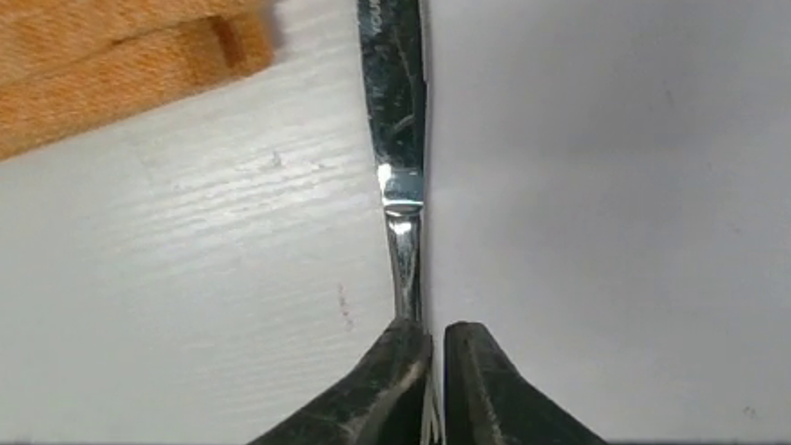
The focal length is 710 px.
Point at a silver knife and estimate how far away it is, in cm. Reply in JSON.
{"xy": [390, 27], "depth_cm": 17.0}
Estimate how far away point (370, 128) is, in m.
0.18
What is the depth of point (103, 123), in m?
0.17
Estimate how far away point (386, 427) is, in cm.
8.9
